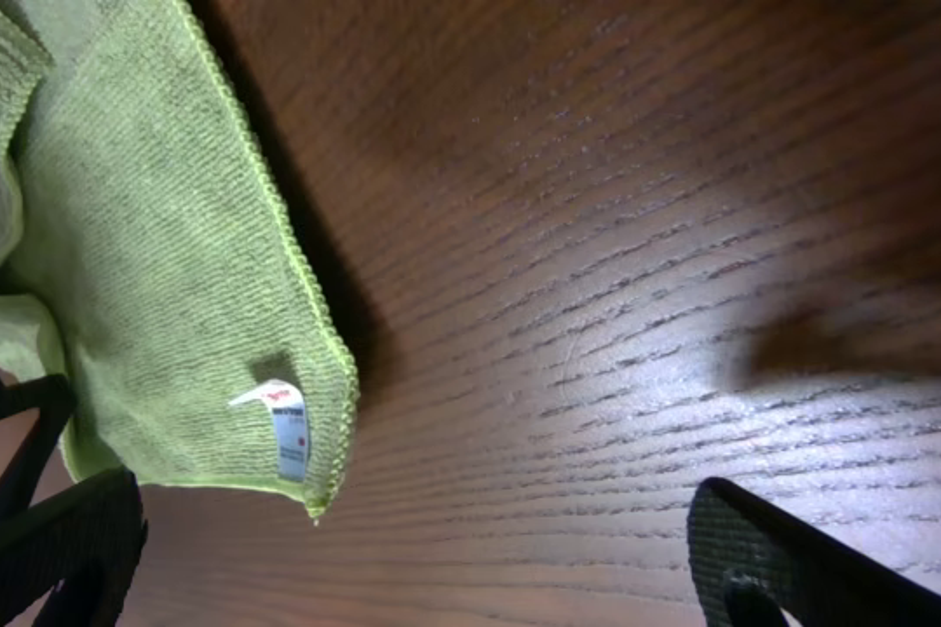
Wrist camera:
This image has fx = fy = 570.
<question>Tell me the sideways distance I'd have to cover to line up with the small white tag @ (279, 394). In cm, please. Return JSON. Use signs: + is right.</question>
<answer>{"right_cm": -4.1}</answer>
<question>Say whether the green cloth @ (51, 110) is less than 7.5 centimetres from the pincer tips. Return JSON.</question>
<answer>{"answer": false}</answer>
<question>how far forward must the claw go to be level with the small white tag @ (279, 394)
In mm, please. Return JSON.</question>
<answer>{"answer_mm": 77}</answer>
